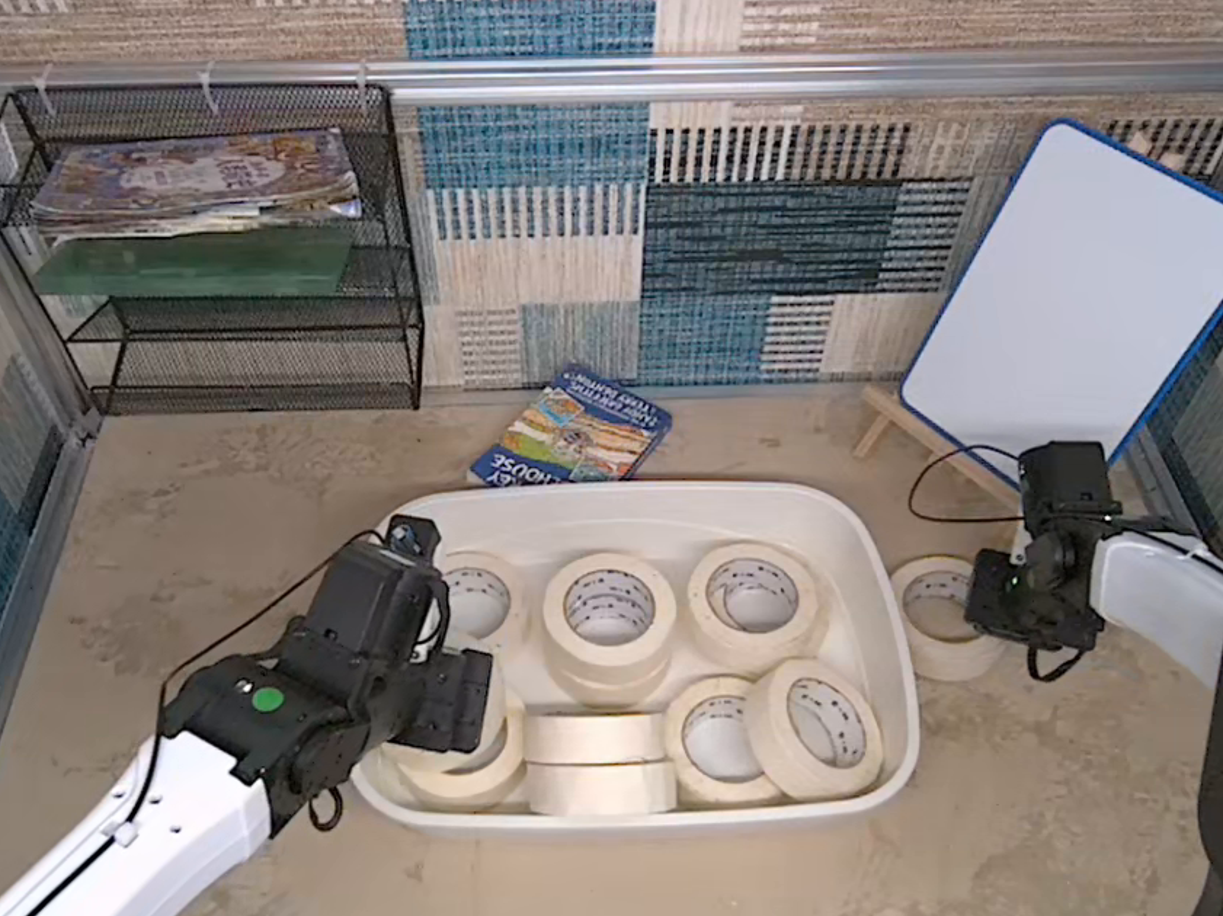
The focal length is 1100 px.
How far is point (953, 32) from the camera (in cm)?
96.4
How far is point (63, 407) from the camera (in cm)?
123.0
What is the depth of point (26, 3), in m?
0.92
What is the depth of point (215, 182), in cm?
86.0
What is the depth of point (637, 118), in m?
1.03
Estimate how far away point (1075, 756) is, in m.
0.96
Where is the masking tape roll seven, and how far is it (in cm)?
(589, 736), 88.2 cm
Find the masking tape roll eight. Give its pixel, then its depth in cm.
(553, 785), 85.2 cm
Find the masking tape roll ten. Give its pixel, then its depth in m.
(813, 733), 0.959 m
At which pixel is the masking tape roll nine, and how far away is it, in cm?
(711, 759), 94.3 cm
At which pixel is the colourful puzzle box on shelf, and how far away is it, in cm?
(106, 183), 86.0 cm
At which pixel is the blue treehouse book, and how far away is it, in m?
(579, 426), 1.169 m
